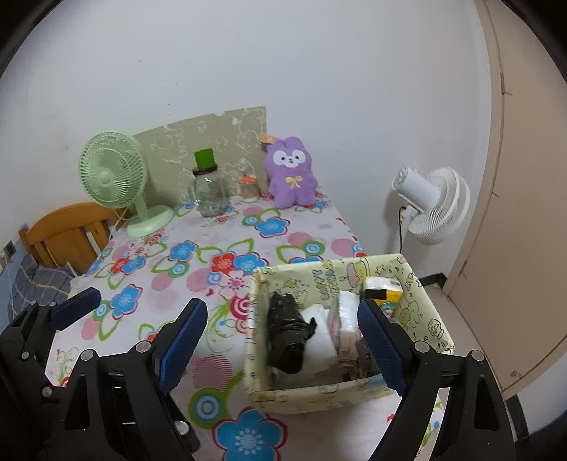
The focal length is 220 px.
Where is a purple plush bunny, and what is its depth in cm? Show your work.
Location: (288, 160)
Edges: (269, 177), (311, 169)
Span in pixels = √((311 - 269)² + (177 - 169)²) = 43 px
True span ≈ 12.0 cm
Distance = focal length · true span / span in pixels = 220 · 12.0 / 43 = 61.4 cm
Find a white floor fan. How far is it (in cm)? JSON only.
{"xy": [438, 199], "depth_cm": 56.7}
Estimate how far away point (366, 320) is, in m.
0.10
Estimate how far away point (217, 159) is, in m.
0.64
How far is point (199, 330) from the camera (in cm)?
10.1
